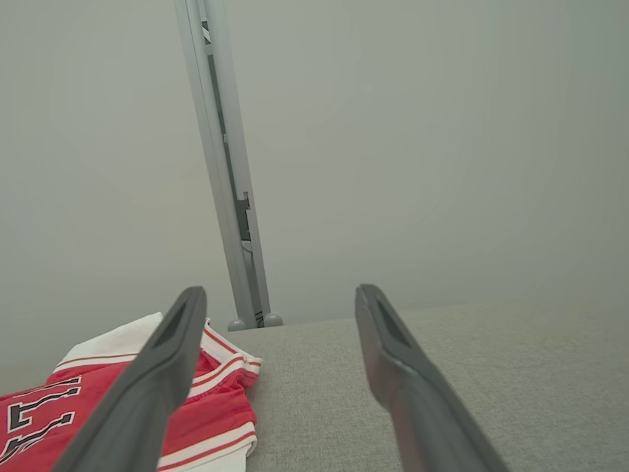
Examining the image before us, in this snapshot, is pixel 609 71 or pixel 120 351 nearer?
pixel 120 351

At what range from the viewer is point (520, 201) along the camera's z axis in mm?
680

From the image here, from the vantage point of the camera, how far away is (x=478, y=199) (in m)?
0.678

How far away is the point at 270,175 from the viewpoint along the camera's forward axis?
0.659 m

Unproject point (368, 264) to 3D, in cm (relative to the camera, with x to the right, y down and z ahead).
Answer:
(9.9, 5.4, 70.9)

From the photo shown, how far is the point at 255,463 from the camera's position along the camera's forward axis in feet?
0.813

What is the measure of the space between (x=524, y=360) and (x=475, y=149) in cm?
41.3

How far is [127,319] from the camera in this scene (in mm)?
710

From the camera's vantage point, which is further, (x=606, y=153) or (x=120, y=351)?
(x=606, y=153)

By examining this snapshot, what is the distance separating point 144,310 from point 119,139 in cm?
33.1

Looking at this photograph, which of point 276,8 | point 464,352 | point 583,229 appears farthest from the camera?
point 583,229

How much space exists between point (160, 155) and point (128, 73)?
0.471 ft

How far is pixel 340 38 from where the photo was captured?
60.0cm

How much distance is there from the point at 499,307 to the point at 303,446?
0.301 meters

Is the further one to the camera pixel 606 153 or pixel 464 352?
pixel 606 153

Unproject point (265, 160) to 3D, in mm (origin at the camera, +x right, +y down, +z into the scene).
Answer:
(-88, -134, 651)

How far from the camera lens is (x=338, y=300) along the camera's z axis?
729 millimetres

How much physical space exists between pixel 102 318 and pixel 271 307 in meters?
0.343

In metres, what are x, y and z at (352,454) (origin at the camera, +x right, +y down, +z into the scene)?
(0.025, 0.146, 0.251)

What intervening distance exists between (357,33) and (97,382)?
60.0 centimetres

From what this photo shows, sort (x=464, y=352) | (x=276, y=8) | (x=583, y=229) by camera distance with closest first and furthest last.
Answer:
(x=464, y=352)
(x=276, y=8)
(x=583, y=229)

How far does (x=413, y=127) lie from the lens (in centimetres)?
64.2

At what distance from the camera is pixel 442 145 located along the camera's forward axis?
0.651m
